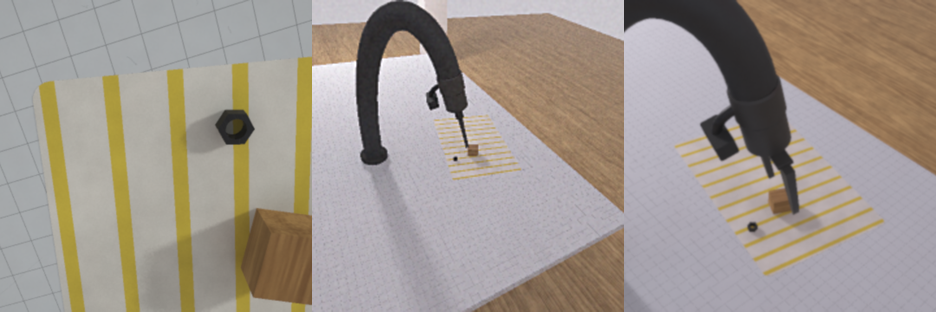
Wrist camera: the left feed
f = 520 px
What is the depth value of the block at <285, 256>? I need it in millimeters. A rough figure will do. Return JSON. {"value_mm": 267}
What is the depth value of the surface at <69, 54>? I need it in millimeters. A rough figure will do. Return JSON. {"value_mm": 254}
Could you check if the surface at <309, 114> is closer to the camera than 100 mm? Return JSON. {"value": false}
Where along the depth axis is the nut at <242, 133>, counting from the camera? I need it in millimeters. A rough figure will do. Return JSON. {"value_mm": 269}
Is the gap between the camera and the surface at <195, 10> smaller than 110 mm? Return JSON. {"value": false}
